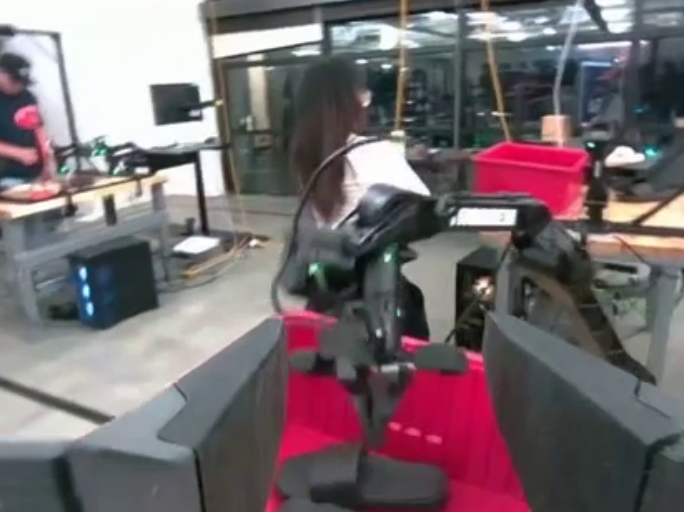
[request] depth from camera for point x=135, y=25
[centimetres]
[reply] 492.6 centimetres
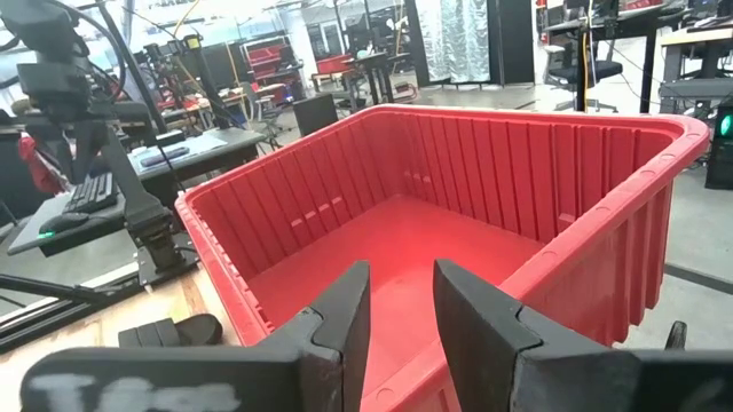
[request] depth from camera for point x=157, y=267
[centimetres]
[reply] 79.2 centimetres
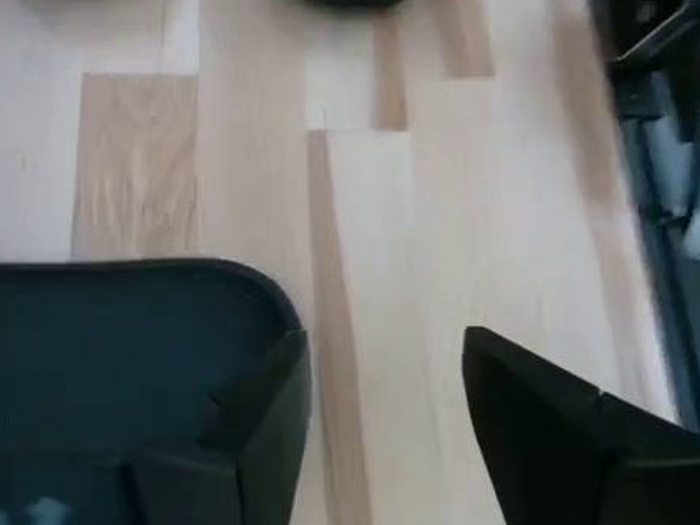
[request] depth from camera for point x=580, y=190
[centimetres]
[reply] 22.5 centimetres
